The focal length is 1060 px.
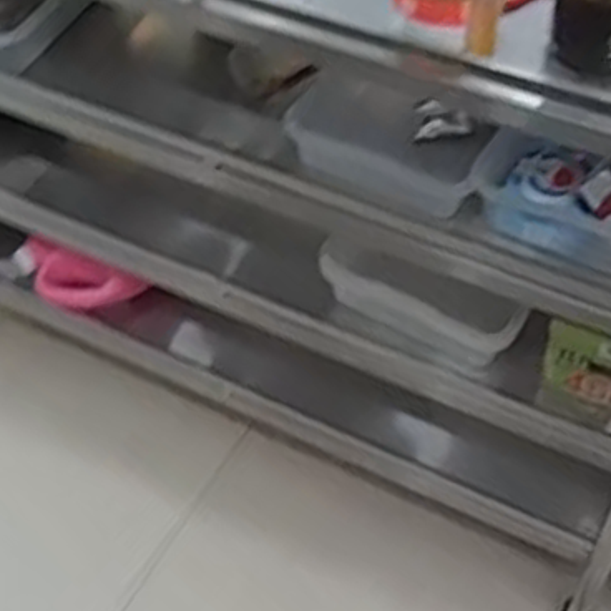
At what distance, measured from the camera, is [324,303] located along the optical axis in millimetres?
1571

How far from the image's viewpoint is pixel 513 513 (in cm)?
148.4

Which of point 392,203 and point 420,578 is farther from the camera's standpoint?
point 420,578

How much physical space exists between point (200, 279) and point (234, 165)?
0.23m

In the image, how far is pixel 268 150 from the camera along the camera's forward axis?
4.439 ft

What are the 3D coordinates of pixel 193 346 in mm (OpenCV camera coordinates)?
(-181, 65, 1711)

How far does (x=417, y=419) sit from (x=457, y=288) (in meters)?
0.47

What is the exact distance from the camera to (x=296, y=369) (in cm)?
169.1

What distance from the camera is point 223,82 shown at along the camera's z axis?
1.34 meters

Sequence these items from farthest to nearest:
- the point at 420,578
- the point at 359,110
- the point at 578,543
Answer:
the point at 420,578 → the point at 578,543 → the point at 359,110

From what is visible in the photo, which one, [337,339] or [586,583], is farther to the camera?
[586,583]

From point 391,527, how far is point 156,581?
0.37m

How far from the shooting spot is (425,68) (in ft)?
3.39

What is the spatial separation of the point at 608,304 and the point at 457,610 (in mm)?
639

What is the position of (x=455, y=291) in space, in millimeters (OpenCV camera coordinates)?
(174, -17, 1234)

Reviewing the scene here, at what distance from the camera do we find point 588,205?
1157mm

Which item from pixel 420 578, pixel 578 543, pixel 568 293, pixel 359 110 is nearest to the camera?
pixel 568 293

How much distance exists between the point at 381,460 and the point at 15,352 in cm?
79.1

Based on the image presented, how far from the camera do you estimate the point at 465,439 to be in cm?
161.3

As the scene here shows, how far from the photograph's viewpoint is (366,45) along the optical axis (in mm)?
1042

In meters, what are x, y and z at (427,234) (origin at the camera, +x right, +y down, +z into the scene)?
(0.137, -0.080, 1.197)

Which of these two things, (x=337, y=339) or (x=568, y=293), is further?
(x=337, y=339)

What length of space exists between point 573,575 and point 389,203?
0.72 meters
